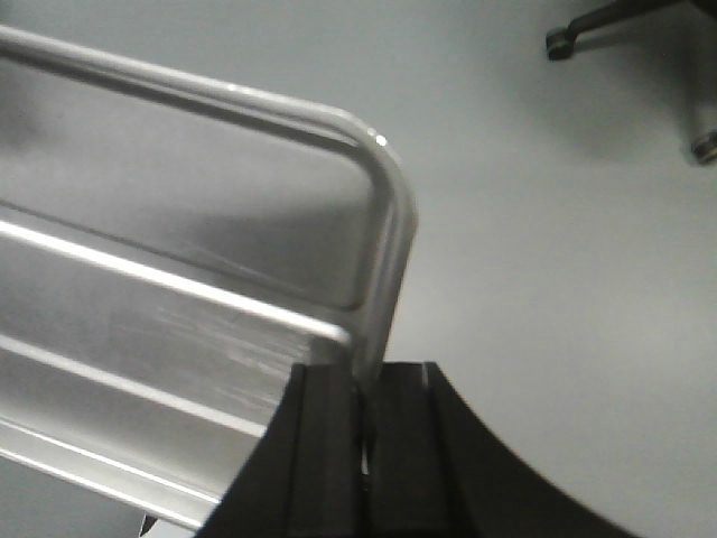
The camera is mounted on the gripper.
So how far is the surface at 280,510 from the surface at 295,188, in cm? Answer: 8.4
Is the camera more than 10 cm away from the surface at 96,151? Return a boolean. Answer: True
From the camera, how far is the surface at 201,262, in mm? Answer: 159
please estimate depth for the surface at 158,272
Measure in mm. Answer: 163
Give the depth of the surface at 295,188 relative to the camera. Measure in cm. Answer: 14.3
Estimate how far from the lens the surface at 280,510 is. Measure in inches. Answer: 3.0
